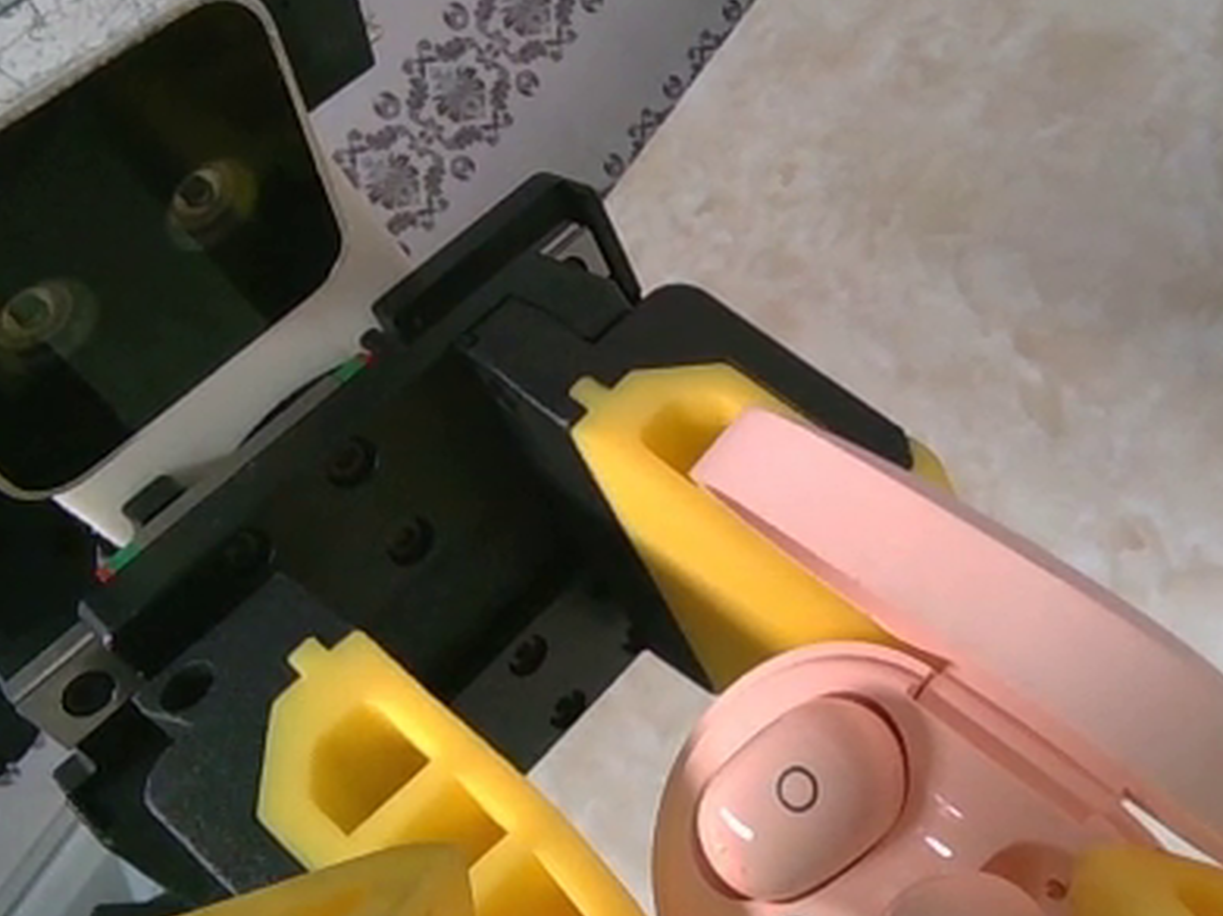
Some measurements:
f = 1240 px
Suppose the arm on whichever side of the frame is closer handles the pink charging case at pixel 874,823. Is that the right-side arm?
yes
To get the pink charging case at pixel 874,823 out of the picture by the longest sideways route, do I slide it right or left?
left
